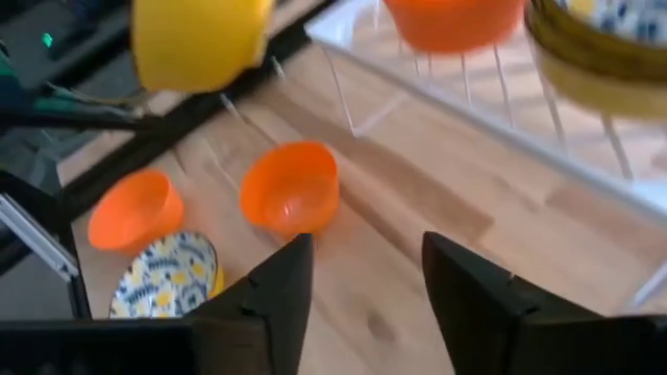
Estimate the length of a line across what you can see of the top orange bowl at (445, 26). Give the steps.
Real size ~ 8.3 cm
Edges: (397, 27), (515, 27)
Apparent size = 515 - 397 = 118 px
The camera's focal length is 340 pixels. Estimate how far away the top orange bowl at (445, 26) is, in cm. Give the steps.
Depth = focal length * real size / apparent size = 340 * 8.3 / 118 = 23.9 cm
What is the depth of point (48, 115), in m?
0.433
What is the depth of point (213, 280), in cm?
33.8
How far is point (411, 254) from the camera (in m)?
0.337
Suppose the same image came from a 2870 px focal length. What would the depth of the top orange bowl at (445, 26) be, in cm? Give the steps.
Depth = focal length * real size / apparent size = 2870 * 8.3 / 118 = 201.9 cm
